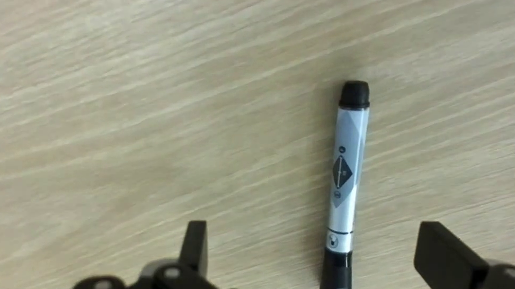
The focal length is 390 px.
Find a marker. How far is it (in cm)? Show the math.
Position in the image: (353, 106)
Opposite edges: (331, 187), (357, 189)
Span in the image = √((357 - 331)² + (189 - 187)²) = 26 px
Physical span ≈ 1.4 cm
Distance = focal length × physical span / span in the image = 390 × 1.4 / 26 = 21.0 cm
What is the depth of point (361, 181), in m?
0.230
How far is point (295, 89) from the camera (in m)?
0.211
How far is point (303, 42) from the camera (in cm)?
20.1
